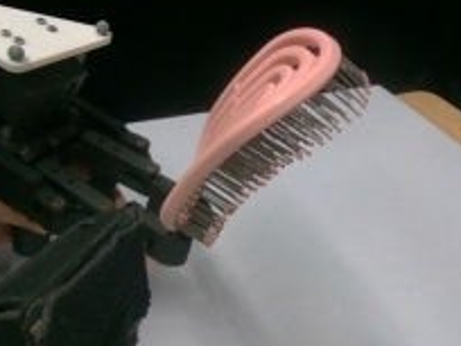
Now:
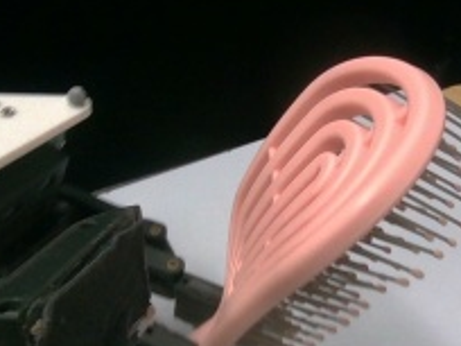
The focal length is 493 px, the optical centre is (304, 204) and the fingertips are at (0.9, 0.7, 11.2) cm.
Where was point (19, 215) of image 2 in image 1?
[45, 107]
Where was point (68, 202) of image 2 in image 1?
[79, 109]
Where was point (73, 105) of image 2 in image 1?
[99, 33]
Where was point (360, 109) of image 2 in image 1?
[296, 60]
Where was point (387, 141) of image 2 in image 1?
[301, 74]
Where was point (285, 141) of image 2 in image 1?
[247, 78]
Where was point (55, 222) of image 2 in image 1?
[66, 121]
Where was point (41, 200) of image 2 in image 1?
[61, 100]
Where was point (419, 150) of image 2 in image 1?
[315, 79]
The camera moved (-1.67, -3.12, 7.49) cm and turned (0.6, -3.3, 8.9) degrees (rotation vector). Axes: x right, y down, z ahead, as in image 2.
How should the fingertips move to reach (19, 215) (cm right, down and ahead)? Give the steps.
Match in image 1: (45, 107)
Lens distortion: small
Corrected for the turn = (45, 107) rotated by (-0.6, 3.3, -8.9) degrees = (69, 153)
Parallax in y = 153 - 215 = -62 px
Pixels from centre = 153 - 204 = -51 px
Depth = (focal length * move down - pixels from centre * move ahead) / parallax = (493 * (-3.12) - (-51) * 7.49) / (-62) = (-1538.16 - (-381.99)) / (-62) = -1156.17 / (-62) = 18.6 cm
Right of the camera = (x - centre x) * depth / focal length = (19 - 304) * 18.6 / 493 = -10.8 cm
Down from the camera = (y - centre y) * depth / focal length = (215 - 204) * 18.6 / 493 = 0.4 cm
From the fingertips = (right, down, depth) - fingertips = (-10.8, 0.4, 18.6) - (0.9, 0.7, 11.2) = (-11.7, -0.3, 7.4) cm
Is that point where the fingertips would close? no
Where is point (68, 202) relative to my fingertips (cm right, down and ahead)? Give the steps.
Match in image 1: (79, 109)
Lens distortion: small
Corrected for the turn = (79, 109) rotated by (-0.6, 3.3, -8.9) degrees = (102, 149)
Parallax in y = 149 - 202 = -53 px
Pixels from centre = 149 - 204 = -55 px
Depth = (focal length * move down - pixels from centre * move ahead) / parallax = (493 * (-3.12) - (-55) * 7.49) / (-53) = (-1538.16 - (-411.95)) / (-53) = -1126.21 / (-53) = 21.2 cm
Right of the camera = (x - centre x) * depth / focal length = (68 - 304) * 21.2 / 493 = -10.1 cm
Down from the camera = (y - centre y) * depth / focal length = (202 - 204) * 21.2 / 493 = -0.1 cm
From the fingertips = (right, down, depth) - fingertips = (-10.1, -0.1, 21.2) - (0.9, 0.7, 11.2) = (-11.0, -0.8, 10.0) cm
Is that point where the fingertips would close? no
